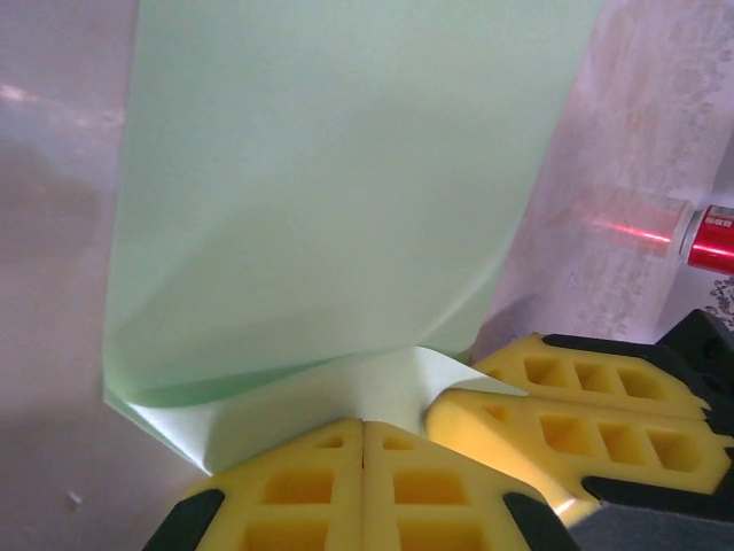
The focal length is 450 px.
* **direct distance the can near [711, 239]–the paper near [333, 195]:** 20.3 inches
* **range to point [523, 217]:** 5.1 inches
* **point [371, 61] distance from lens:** 2.6 inches
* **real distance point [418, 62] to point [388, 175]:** 0.7 inches
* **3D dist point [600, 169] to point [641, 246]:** 6.0 inches
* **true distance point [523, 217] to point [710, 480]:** 2.9 inches
